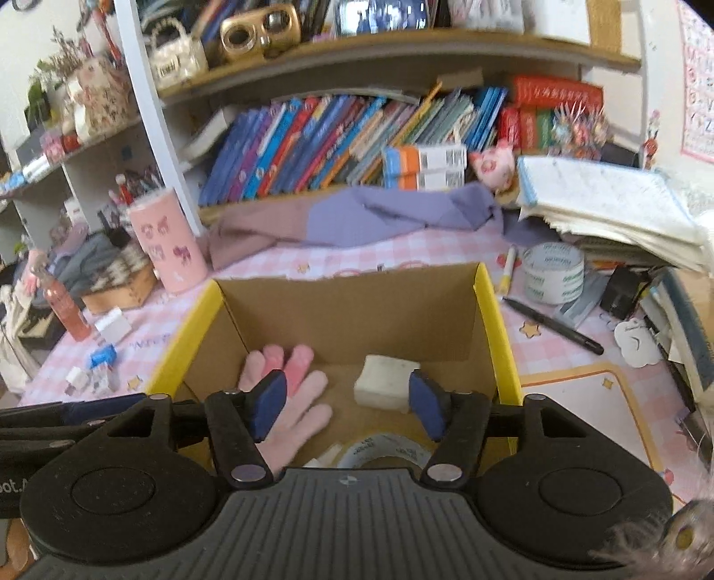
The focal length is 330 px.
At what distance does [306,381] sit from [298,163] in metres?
0.462

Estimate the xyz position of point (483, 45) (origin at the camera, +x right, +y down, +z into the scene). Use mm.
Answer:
(229, -415, 398)

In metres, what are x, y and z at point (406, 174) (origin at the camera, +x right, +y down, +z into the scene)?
(0.106, -0.214, 0.547)

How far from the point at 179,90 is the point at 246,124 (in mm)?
157

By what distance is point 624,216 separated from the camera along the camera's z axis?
0.987 feet

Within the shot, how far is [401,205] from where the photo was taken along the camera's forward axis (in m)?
0.534

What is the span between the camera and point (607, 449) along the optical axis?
0.168 feet

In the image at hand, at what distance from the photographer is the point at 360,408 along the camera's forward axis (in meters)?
0.298

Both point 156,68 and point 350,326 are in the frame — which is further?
point 156,68

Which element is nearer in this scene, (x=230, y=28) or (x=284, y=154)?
(x=230, y=28)

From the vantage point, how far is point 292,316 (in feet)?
1.001

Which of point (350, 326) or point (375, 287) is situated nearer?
point (375, 287)

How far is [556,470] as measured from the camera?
5.0 cm

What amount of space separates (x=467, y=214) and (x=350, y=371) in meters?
0.348

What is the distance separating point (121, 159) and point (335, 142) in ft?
2.467

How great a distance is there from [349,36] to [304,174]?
0.293 meters

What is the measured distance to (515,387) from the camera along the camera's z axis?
15.7cm

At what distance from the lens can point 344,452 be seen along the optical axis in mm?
240

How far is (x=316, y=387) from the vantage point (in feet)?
1.013

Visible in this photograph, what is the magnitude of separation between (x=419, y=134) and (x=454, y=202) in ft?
0.482

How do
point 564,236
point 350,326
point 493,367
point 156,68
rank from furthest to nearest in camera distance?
point 156,68 → point 564,236 → point 350,326 → point 493,367

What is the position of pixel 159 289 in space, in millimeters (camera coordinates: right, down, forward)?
(-330, -13, 530)

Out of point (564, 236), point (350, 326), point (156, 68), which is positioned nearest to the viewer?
point (350, 326)
